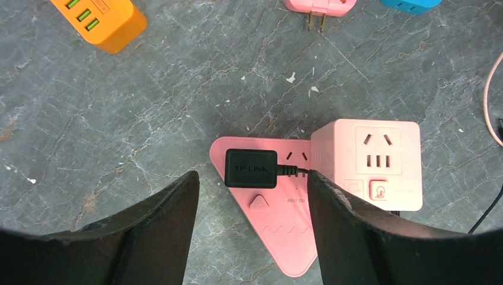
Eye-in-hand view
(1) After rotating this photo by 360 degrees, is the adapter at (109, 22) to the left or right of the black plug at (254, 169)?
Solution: left
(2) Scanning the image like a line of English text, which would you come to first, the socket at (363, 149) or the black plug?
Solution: the black plug
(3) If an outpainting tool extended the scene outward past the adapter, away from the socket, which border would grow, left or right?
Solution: left
